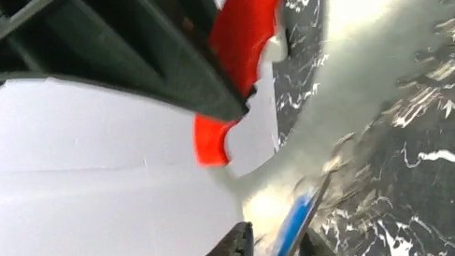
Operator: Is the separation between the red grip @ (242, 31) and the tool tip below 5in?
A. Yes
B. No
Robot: A
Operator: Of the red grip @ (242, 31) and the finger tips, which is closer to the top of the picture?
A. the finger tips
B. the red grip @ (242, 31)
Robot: B
